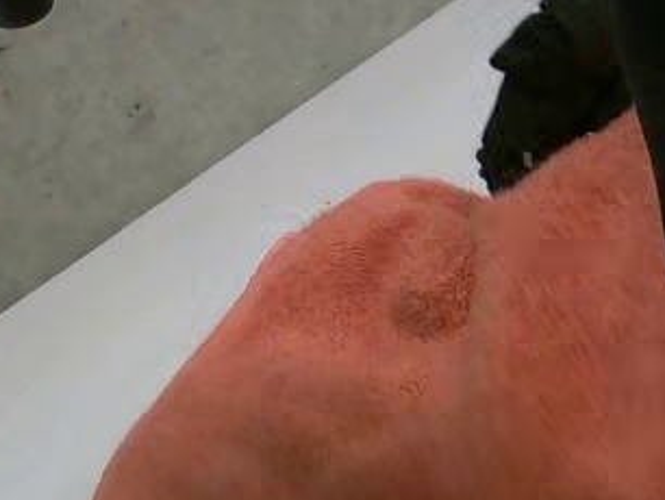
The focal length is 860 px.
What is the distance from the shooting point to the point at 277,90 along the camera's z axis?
77.3 cm

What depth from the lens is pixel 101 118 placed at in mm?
671

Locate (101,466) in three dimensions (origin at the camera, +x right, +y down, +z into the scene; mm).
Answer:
(-100, 94, 363)

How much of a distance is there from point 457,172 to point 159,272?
20.2cm

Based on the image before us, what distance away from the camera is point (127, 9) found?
0.677 meters

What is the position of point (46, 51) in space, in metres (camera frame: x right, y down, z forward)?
(-0.220, -0.153, 0.639)

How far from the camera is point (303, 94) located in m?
0.790

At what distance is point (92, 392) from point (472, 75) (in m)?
0.361

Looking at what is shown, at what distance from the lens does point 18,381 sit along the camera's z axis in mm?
490

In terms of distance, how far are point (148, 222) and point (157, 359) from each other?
0.839 feet

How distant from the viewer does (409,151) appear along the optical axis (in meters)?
0.542

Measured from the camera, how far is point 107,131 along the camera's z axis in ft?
2.217

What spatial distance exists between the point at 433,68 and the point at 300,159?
0.471 ft

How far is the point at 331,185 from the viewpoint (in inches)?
21.67

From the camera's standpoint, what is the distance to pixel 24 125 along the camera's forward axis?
634mm

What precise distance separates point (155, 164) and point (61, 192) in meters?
0.085

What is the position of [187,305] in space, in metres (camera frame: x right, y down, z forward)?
(-0.082, 0.031, 0.477)
